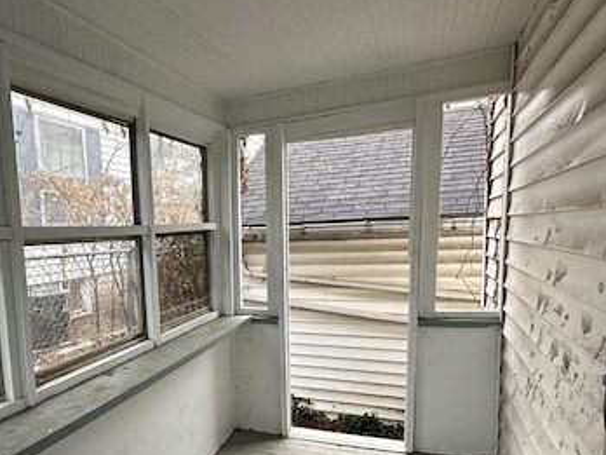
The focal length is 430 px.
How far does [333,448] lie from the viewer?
2949 mm

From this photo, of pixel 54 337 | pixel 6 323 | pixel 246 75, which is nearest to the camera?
pixel 6 323

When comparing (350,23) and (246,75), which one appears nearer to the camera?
(350,23)

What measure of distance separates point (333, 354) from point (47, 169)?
2.78 m

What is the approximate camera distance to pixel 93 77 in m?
1.86

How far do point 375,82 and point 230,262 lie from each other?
1.50 meters

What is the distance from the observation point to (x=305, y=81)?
2945 mm

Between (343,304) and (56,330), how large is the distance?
2541 mm

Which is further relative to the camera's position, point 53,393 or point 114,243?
point 114,243

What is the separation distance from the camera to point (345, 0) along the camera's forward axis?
1972 mm

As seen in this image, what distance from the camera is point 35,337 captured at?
1.52 metres

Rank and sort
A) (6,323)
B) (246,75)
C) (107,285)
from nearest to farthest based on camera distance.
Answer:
1. (6,323)
2. (107,285)
3. (246,75)

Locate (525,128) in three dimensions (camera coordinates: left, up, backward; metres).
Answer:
(-1.01, 0.44, -2.39)

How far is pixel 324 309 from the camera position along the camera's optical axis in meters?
3.80

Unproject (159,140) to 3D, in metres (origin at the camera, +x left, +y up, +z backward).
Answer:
(0.88, 0.50, -2.54)

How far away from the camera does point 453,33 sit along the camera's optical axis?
2508mm

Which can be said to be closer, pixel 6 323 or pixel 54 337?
pixel 6 323

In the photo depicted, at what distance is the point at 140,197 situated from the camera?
2.24 meters

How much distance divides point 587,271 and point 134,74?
205 centimetres

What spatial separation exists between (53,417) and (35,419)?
2.3 inches

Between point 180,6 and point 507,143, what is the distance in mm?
1870

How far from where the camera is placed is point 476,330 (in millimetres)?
2908

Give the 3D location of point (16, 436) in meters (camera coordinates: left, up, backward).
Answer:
(0.94, -0.69, -1.20)
